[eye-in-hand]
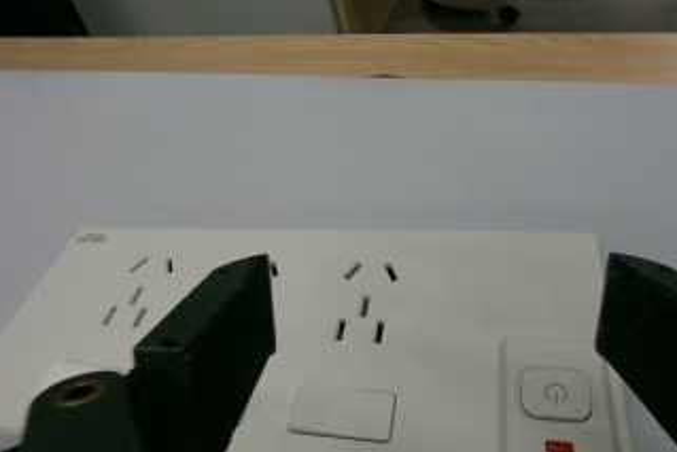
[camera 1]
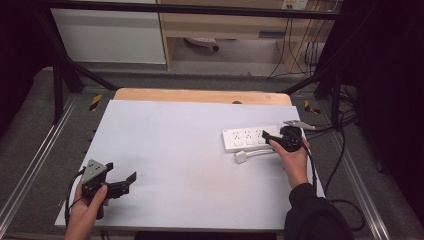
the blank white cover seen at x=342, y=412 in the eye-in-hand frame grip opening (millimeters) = 13
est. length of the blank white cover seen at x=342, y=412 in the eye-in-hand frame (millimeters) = 30
